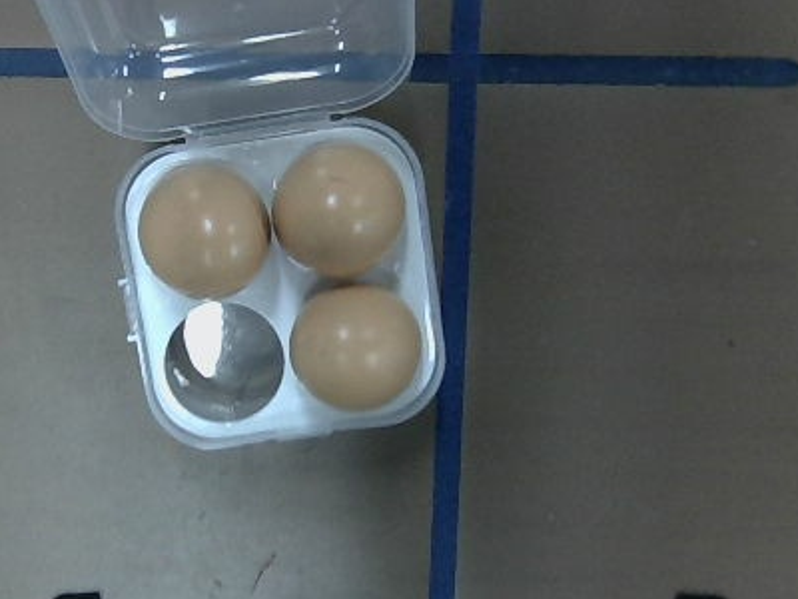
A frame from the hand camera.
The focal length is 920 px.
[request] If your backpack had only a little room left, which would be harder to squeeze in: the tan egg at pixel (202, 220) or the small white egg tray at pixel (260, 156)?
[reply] the small white egg tray
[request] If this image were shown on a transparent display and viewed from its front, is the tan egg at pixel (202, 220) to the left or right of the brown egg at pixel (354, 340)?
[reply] left
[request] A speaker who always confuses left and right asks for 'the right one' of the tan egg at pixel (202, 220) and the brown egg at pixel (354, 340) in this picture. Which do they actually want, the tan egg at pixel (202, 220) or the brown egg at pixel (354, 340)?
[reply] the tan egg
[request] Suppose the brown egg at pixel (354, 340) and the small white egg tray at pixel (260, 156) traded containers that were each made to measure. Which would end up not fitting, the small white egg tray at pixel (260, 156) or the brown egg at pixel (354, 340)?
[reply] the small white egg tray
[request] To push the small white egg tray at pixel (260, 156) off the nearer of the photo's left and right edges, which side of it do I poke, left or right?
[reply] right
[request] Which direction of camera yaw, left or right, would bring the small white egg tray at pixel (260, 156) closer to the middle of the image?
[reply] left
